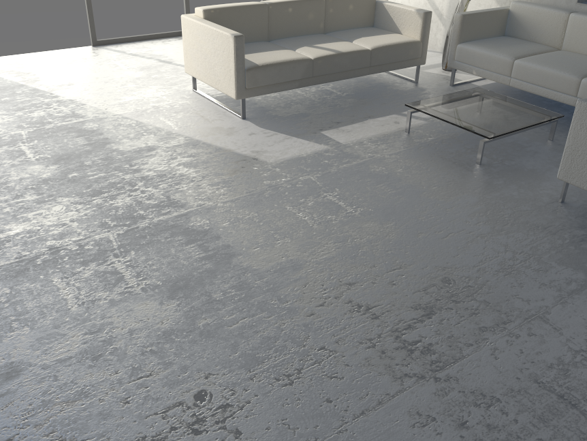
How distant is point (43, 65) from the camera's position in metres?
5.42

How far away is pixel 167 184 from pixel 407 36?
2.78 metres

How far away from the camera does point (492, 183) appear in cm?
350

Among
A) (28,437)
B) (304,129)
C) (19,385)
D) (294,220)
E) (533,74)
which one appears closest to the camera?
(28,437)

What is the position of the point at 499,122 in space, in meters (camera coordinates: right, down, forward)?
(1.32, -0.63, 3.86)

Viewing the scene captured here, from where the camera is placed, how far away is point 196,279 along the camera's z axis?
8.56 ft

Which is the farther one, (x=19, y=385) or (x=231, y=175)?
(x=231, y=175)

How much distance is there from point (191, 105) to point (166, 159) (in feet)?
3.29

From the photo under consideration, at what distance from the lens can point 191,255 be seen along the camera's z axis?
2.77 metres

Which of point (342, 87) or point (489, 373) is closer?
point (489, 373)

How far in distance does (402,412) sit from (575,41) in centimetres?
393

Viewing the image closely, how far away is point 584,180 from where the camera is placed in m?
3.08

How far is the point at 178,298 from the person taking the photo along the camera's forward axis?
2.49 m

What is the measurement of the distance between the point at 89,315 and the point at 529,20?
14.3 feet

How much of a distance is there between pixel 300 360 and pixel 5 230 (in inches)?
65.4

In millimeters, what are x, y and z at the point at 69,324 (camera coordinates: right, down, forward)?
(-858, 400, 2333)

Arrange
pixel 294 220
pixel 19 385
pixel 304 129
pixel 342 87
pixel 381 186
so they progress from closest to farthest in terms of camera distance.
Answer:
pixel 19 385, pixel 294 220, pixel 381 186, pixel 304 129, pixel 342 87

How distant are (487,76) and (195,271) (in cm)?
324

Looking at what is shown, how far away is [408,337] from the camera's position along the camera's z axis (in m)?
2.30

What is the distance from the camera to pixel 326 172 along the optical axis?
3.59m

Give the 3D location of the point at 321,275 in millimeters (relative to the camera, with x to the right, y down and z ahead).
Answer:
(125, 243, 2652)

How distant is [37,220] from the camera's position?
3.02m

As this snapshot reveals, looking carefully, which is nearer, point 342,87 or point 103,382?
point 103,382
